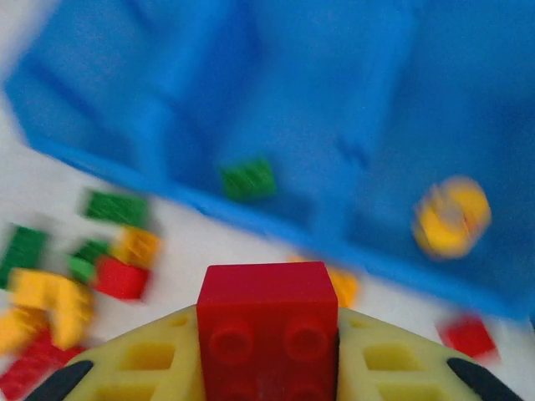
Of the blurred blue tray at pixel (167, 100) and the green lego at pixel (248, 178), which sits deeper in the scene?
[a] the blurred blue tray
[b] the green lego
[b]
Could you tell me the width of the green lego at pixel (248, 178)?
[a] 2.7 cm
[b] 5.2 cm
[c] 1.4 cm
[d] 9.8 cm
[b]
How far is the red lego at pixel (266, 301) from me, looking through this camera?
[a] 19.1 cm
[b] 7.4 cm
[c] 4.6 cm
[d] 11.9 cm
[b]
